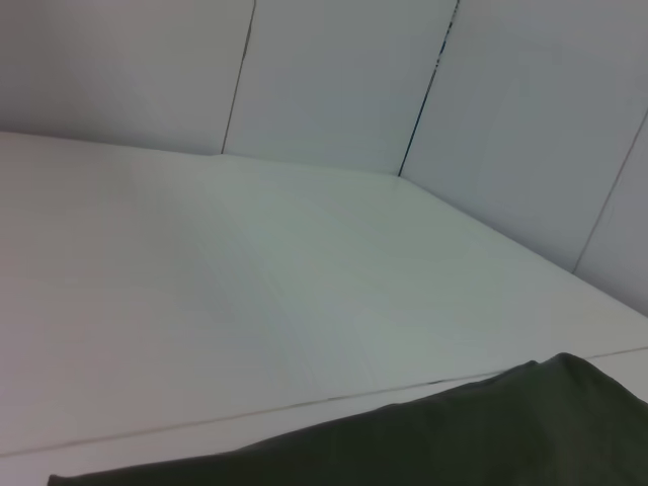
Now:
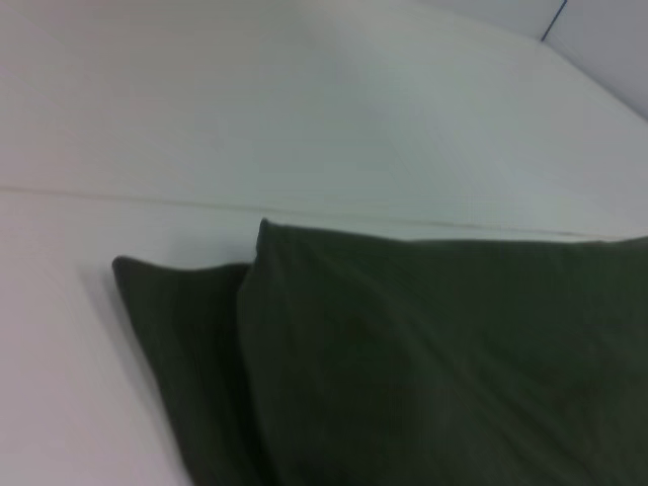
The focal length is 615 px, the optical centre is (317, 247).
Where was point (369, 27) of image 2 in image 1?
[221, 197]
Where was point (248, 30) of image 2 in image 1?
[83, 225]
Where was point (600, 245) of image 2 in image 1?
[473, 386]
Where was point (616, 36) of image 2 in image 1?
[461, 165]
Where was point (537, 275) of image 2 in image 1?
[407, 443]
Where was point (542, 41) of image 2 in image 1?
[398, 175]
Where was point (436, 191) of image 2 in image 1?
[293, 365]
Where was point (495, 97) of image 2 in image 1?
[355, 244]
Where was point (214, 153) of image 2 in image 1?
[21, 383]
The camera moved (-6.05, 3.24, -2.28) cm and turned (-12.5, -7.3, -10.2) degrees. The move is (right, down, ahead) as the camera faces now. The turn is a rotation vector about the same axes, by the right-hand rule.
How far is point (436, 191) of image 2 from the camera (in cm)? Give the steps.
In image 1: (293, 365)
Lens distortion: small
Corrected for the turn = (293, 365) rotated by (12.5, 7.3, 10.2) degrees = (363, 231)
Parallax in x = 363 - 436 = -73 px
Pixels from centre = 363 - 317 = 46 px
Depth = (focal length × move right - pixels from centre × move ahead) / parallax = (615 × (-6.05) - 46 × (-2.28)) / (-73) = (-3720.75 - (-104.88)) / (-73) = -3615.87 / (-73) = 49.5 cm
